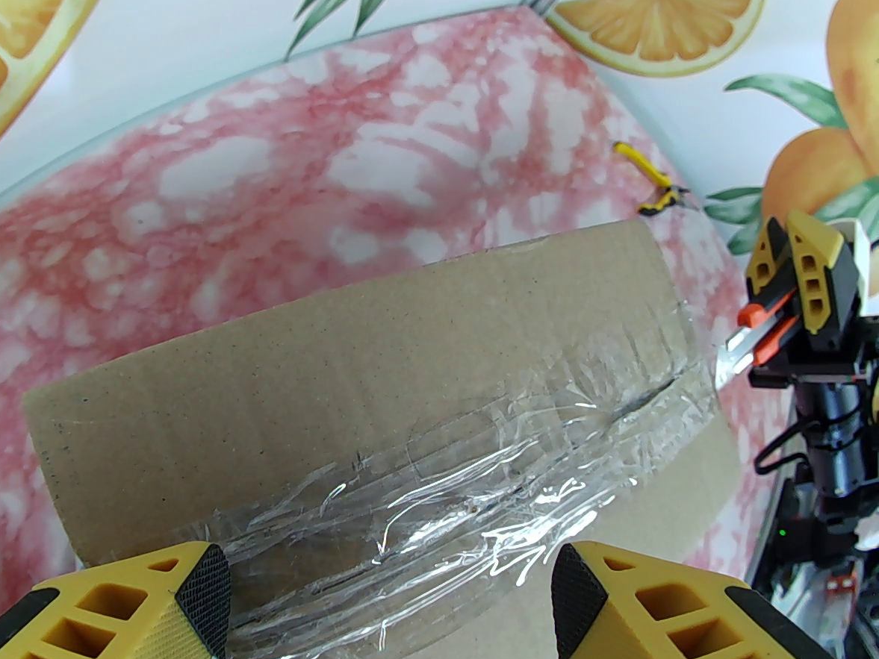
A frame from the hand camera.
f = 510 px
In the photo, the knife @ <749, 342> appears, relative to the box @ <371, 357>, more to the right.
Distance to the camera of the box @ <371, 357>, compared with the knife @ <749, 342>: closer.
